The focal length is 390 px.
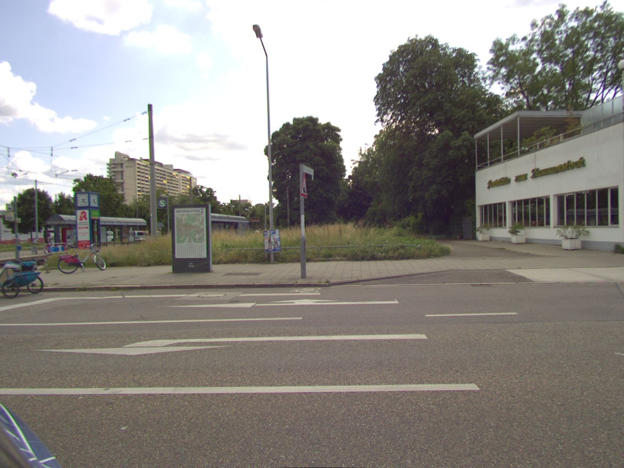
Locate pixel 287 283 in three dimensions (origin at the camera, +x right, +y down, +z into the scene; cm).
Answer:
(-69, 138, 1121)

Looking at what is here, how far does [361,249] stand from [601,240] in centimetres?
980

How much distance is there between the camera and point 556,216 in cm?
1867

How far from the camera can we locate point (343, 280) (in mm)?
11335

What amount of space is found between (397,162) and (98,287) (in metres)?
26.4

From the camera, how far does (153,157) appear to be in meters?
24.5

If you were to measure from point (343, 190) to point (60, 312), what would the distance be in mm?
58921

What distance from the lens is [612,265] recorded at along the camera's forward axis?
12310 millimetres

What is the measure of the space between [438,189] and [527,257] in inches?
569

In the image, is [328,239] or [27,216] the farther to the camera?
[27,216]

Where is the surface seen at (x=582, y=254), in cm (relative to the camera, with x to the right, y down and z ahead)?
(1073, 79, 1511)

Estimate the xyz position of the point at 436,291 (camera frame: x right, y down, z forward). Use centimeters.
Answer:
(300, 135, 926)

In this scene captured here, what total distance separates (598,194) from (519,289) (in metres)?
10.4

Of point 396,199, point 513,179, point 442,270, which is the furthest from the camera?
point 396,199

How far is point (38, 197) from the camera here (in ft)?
241

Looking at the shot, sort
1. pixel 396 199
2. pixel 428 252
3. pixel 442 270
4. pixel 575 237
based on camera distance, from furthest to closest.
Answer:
pixel 396 199
pixel 575 237
pixel 428 252
pixel 442 270

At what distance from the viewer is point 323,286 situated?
35.2 feet

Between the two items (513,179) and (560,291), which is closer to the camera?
(560,291)

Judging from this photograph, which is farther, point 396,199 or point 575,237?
point 396,199

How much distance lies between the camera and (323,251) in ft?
56.0

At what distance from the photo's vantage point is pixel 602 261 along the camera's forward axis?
43.4ft

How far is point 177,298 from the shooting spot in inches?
375

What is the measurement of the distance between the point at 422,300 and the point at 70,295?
964 cm
